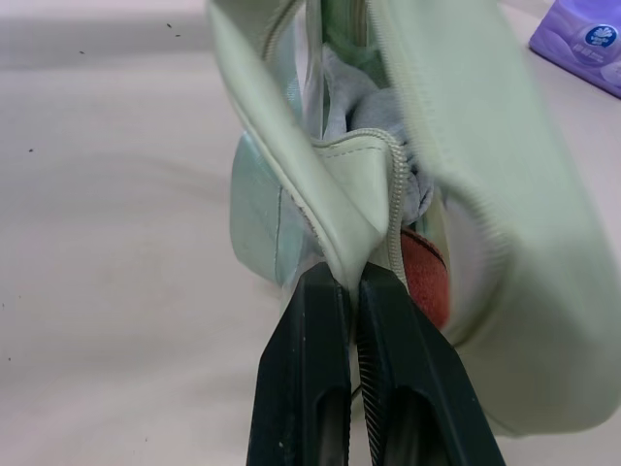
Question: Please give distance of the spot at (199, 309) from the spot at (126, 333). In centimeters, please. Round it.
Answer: 4cm

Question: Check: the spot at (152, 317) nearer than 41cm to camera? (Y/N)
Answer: Y

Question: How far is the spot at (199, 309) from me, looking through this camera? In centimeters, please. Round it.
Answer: 21cm

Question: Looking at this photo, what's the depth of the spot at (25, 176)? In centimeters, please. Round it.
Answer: 24cm

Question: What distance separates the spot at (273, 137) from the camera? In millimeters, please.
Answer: 84mm

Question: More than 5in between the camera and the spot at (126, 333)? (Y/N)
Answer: Y

